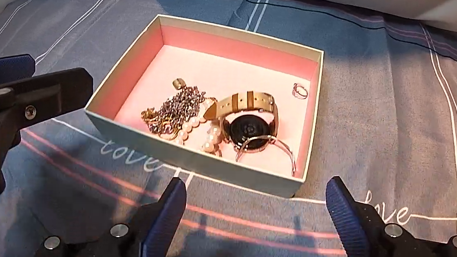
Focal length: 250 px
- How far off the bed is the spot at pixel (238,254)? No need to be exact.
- Around 0.00 m
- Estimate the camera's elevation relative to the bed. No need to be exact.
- Around 0.22 m
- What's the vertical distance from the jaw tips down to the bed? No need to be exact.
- Around 0.09 m
